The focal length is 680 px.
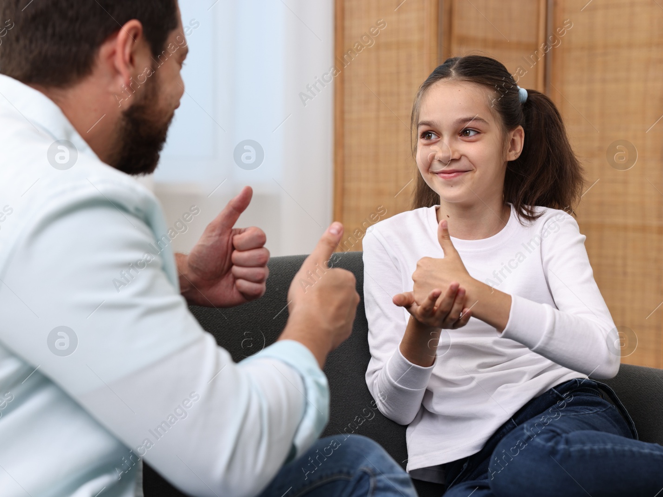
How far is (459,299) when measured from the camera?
1030 millimetres

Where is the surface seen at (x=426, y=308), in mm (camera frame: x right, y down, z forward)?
(146, 93, 1040)

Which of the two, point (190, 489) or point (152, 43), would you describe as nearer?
point (190, 489)

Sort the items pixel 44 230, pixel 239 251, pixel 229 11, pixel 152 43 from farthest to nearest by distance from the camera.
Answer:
1. pixel 229 11
2. pixel 239 251
3. pixel 152 43
4. pixel 44 230

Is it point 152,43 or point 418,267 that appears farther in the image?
point 418,267

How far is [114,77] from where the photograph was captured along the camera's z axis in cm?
71

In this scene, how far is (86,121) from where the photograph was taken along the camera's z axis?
0.72 m

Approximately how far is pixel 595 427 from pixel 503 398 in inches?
6.1

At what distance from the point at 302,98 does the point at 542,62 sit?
3.20ft

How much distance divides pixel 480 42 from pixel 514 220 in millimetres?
1391

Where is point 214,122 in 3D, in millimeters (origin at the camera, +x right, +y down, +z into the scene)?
(-433, -464, 2502)

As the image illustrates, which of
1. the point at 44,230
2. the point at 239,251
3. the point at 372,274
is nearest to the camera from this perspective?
the point at 44,230

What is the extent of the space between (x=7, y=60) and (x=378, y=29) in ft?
6.81

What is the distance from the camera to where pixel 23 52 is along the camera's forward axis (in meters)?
0.70

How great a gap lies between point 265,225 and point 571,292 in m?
1.64

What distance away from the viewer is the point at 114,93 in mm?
713

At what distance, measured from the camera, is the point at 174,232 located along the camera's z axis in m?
2.37

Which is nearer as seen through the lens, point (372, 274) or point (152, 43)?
point (152, 43)

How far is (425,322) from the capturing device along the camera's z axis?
3.49ft

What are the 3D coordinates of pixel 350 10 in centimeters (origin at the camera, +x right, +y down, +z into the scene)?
(8, -95, 268)

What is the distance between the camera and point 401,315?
1296 mm

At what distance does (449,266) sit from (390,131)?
1.63 meters

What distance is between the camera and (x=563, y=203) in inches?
59.5
